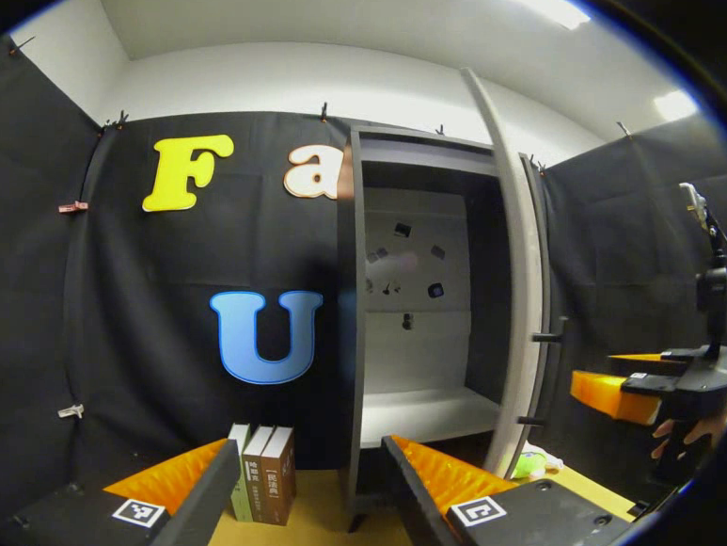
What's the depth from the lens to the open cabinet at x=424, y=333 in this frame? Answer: Roughly 80.7 cm from the viewpoint.
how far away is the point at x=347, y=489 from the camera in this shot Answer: Maybe 45.1 cm.
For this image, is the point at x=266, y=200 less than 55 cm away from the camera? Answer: No
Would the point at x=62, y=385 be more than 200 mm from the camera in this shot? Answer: Yes
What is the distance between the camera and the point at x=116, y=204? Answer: The point at x=116, y=204 sits about 68.7 cm away.
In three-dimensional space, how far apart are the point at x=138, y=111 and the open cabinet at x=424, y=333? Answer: Roughly 138.7 cm in a straight line.
